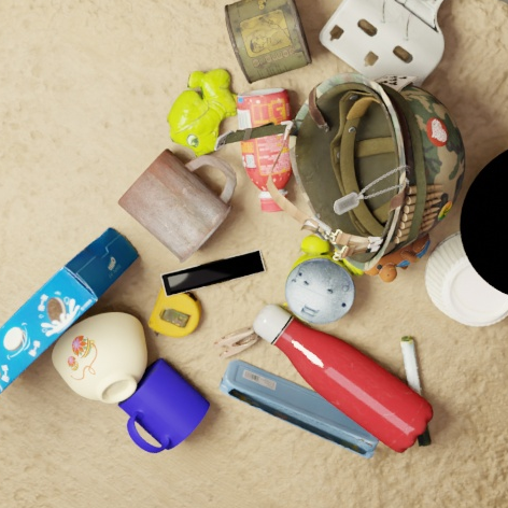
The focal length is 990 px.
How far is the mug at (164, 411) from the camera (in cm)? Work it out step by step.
Endpoints: (132, 440), (190, 382)
Actual span: about 10.1 cm
Span in the image = sqrt((190 - 132)^2 + (440 - 382)^2) = 82 px
Depth = focal length * actual span / span in the image = 990 * 10.1 / 82 = 121.9 cm
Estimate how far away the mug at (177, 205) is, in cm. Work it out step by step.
Endpoints: (227, 162), (157, 240)
Actual span: about 12.1 cm
Span in the image = sqrt((227 - 157)^2 + (240 - 162)^2) = 105 px
Depth = focal length * actual span / span in the image = 990 * 12.1 / 105 = 114.1 cm
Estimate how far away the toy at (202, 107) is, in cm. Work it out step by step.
Endpoints: (226, 69), (181, 145)
Actual span: about 10.2 cm
Span in the image = sqrt((226 - 181)^2 + (145 - 69)^2) = 88 px
Depth = focal length * actual span / span in the image = 990 * 10.2 / 88 = 114.8 cm
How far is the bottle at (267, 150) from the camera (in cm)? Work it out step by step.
Endpoints: (264, 88), (263, 211)
Actual span: about 14.1 cm
Span in the image = sqrt((264 - 263)^2 + (211 - 88)^2) = 123 px
Depth = focal length * actual span / span in the image = 990 * 14.1 / 123 = 113.5 cm
